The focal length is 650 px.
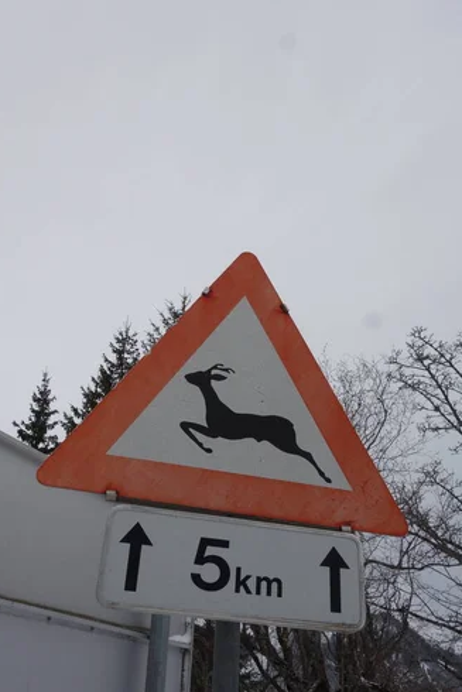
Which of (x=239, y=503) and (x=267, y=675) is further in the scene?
(x=267, y=675)

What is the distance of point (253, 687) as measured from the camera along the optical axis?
17.0 m

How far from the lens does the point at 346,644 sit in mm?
14272

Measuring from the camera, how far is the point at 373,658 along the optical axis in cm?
1402

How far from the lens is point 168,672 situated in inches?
96.3

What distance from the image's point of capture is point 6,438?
1.90 metres

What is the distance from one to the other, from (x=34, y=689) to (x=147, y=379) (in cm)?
91

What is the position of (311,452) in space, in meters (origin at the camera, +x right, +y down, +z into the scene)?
(0.22, 0.29, 1.75)

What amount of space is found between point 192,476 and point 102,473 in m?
0.22

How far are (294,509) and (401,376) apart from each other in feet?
58.3

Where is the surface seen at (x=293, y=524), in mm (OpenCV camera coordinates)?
(160, 461, 1661)

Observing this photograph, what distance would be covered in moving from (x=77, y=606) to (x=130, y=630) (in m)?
0.33

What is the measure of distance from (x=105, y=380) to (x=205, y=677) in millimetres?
11805

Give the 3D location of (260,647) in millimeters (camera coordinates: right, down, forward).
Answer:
(756, 7690, 16348)

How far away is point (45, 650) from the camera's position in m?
1.83

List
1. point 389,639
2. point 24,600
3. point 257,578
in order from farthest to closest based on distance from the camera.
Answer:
point 389,639 > point 24,600 > point 257,578

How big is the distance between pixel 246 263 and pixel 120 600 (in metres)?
1.09

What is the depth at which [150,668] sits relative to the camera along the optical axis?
2195 millimetres

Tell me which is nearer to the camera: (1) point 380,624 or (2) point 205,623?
(1) point 380,624

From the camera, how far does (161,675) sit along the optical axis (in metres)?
2.21

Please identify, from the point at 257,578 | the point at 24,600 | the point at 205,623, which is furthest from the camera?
the point at 205,623

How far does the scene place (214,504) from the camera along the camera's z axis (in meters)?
1.59

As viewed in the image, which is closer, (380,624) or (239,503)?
(239,503)
